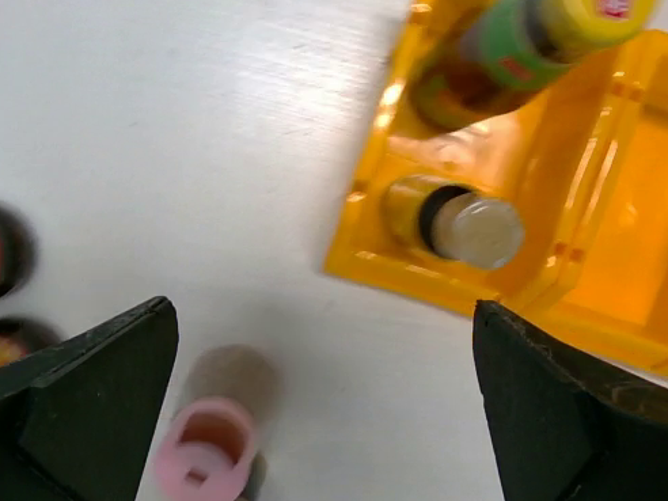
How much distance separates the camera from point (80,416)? 3.8 inches
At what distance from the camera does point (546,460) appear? 3.7 inches
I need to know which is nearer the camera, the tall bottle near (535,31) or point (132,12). The tall bottle near (535,31)
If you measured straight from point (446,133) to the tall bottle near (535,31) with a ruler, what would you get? 6.6 inches
